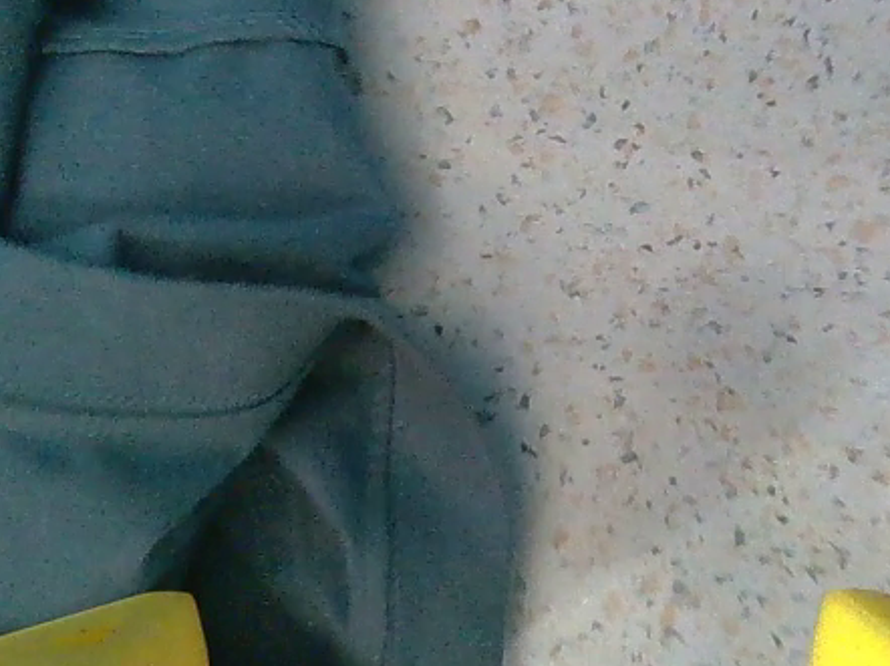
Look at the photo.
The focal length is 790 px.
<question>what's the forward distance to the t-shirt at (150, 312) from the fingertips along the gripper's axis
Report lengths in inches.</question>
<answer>2.1 in.</answer>
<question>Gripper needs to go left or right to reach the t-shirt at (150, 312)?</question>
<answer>Left.</answer>
